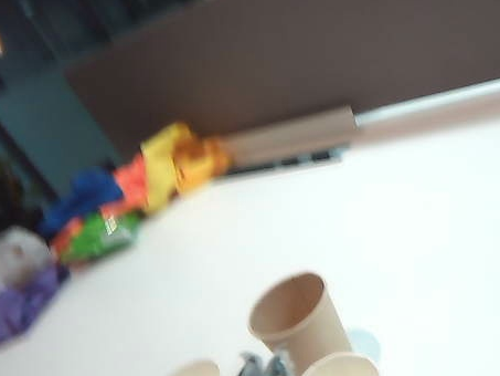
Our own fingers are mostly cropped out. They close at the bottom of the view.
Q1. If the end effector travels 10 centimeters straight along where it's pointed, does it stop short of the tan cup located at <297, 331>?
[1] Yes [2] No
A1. 1

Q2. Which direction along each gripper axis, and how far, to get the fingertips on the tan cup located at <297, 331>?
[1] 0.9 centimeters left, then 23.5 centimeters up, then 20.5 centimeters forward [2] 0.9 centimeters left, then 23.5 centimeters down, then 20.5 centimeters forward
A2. 2

